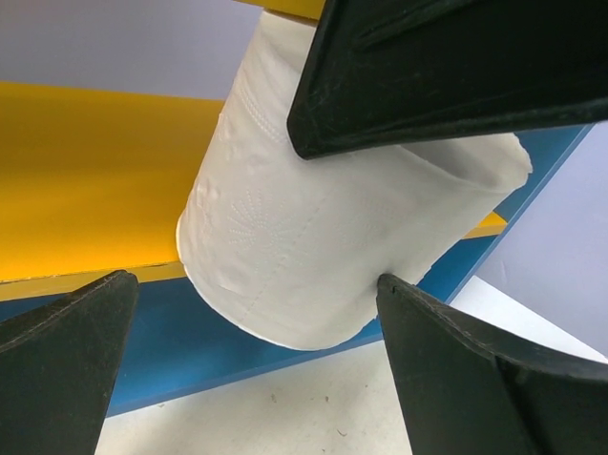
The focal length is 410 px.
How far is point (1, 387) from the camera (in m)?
0.076
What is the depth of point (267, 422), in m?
0.306
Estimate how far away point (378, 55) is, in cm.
8.8
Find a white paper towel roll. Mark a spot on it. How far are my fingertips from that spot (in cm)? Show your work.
Where the fingertips would meet: pixel (254, 281), depth: about 14.9 cm
White paper towel roll: pixel (297, 228), depth: about 13.2 cm
Ahead = object depth - fingertip depth = 13.2 - 14.9 = -1.7 cm
Right of the fingertips: about 1.4 cm
Down from the fingertips: about -1.9 cm
Straight-line distance = sqrt(ahead^2 + right^2 + down^2) = sqrt((-1.7)^2 + 1.4^2 + (-1.9)^2) = 2.9 cm
